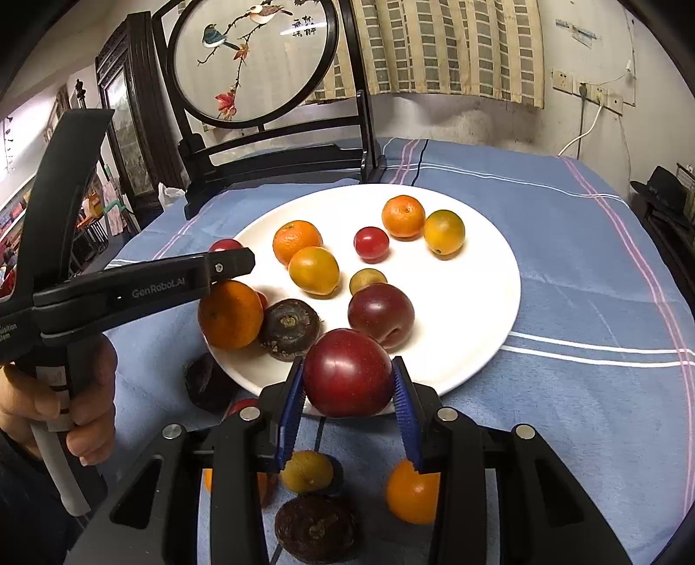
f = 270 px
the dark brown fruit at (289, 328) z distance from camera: 6.7 inches
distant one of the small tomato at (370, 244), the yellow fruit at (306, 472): the small tomato
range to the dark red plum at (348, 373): 3.8 inches
